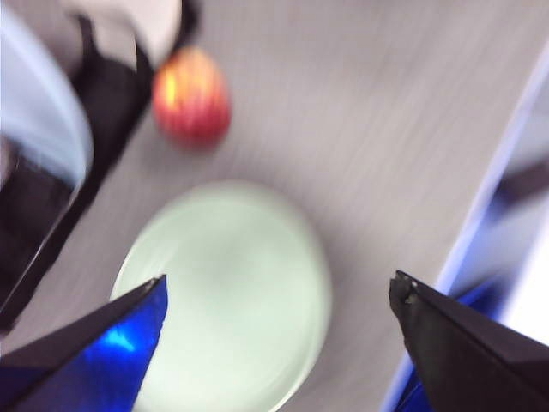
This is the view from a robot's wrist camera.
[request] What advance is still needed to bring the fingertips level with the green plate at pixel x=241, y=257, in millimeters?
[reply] Something like 216 millimeters.
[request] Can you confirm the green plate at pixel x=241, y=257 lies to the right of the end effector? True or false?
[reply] false
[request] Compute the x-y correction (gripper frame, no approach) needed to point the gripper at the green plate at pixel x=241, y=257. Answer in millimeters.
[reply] The gripper should go 38 millimeters to the left and 104 millimeters down.
